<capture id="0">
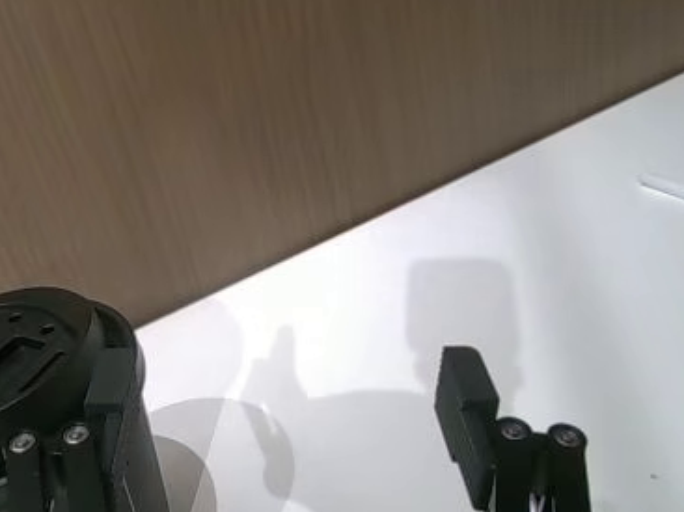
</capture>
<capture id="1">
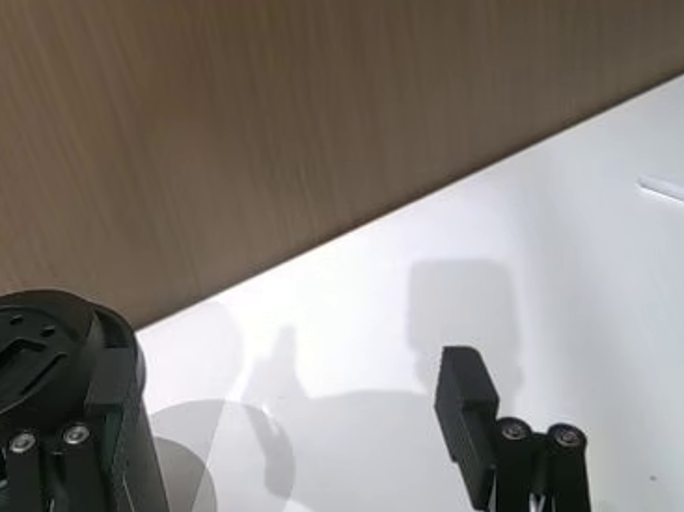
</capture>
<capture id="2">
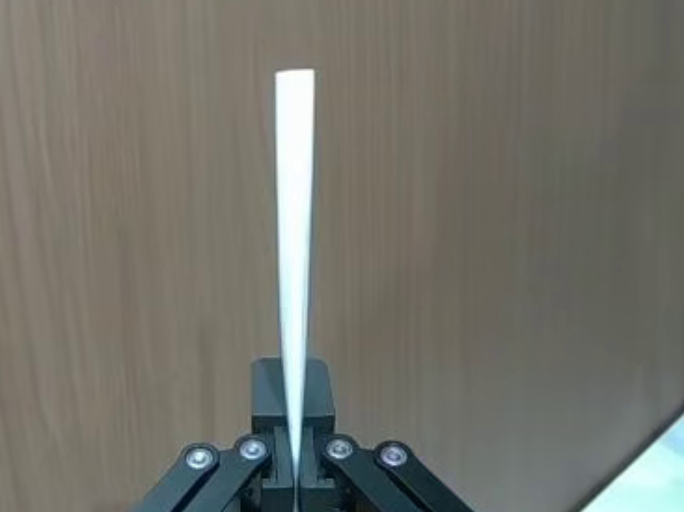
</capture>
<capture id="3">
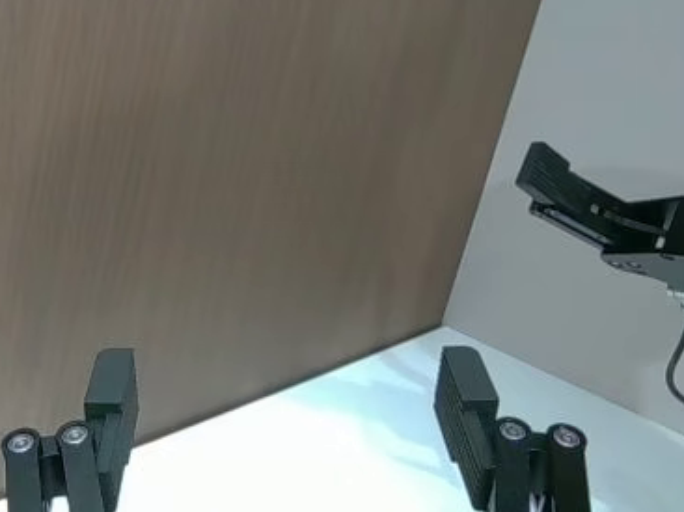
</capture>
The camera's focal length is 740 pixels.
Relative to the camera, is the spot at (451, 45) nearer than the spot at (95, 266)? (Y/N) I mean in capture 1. N
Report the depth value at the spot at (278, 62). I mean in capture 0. Roughly 38.3 cm from the viewpoint.
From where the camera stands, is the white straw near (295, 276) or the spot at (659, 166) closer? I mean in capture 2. The white straw near (295, 276).
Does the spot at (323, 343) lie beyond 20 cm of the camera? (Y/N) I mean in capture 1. Y
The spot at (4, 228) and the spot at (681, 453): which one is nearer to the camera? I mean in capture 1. It looks like the spot at (681, 453) is nearer.
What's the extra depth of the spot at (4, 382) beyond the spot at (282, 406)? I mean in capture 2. Estimated 8.0 cm.
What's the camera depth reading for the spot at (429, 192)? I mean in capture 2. About 40.9 cm.
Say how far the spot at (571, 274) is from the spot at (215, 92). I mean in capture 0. Around 19.9 cm.
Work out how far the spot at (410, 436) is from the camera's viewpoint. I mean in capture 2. 43.1 cm or so.
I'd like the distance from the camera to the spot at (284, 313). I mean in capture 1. That's 38.5 cm.
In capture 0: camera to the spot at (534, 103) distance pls Around 49.5 cm.
